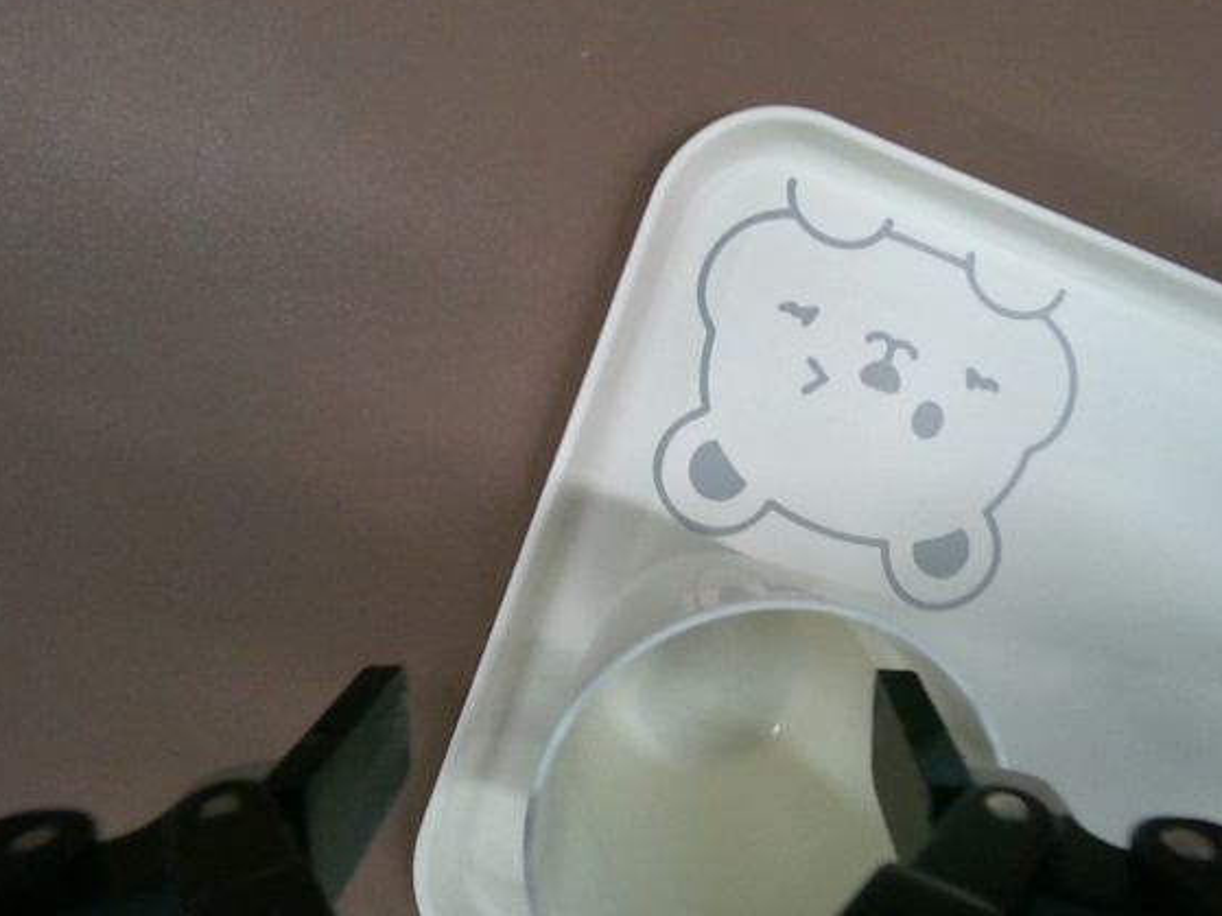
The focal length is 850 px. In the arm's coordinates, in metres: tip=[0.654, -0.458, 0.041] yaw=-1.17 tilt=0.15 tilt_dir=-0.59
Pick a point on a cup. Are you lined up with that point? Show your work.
Cup: pixel (702, 774)
Spot straight below the gripper: (630, 664)
Offset right in the picture ≈ 0.016 m
Offset up in the picture ≈ -0.025 m
Picture right, in the arm's axes = (cos(yaw), sin(yaw)) = (cos(-1.17), sin(-1.17)) = (0.390, -0.921)
Picture up, in the arm's axes = (-sin(yaw), cos(yaw)) = (0.921, 0.390)
Move = offset right · picture right + offset up · picture up = 0.016 · (0.390, -0.921) + (-0.025) · (0.921, 0.390) = (-0.017, -0.024) m
Target = tip + move = (0.654, -0.458) + (-0.017, -0.024) = (0.637, -0.482) m
Distance to move = √((-0.017)² + (-0.024)²) = 0.029 m
Lined up (within 0.02 m)? 0.029 ≥ 0.02, so no
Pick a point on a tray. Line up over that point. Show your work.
Tray: pixel (1024, 440)
Spot straight below the gripper: (630, 664)
Offset right in the picture ≈ 0.103 m
Offset up in the picture ≈ 0.050 m
Picture right, in the arm's axes = (cos(yaw), sin(yaw)) = (cos(-1.17), sin(-1.17)) = (0.390, -0.921)
Picture up, in the arm's axes = (-sin(yaw), cos(yaw)) = (0.921, 0.390)
Move = offset right · picture right + offset up · picture up = 0.103 · (0.390, -0.921) + 0.050 · (0.921, 0.390) = (0.086, -0.075) m
Target = tip + move = (0.654, -0.458) + (0.086, -0.075) = (0.740, -0.533) m
Distance to move = √(0.086² + (-0.075)²) = 0.114 m
Lined up to begin with (within 0.02 m)? 0.114 ≥ 0.02, so no
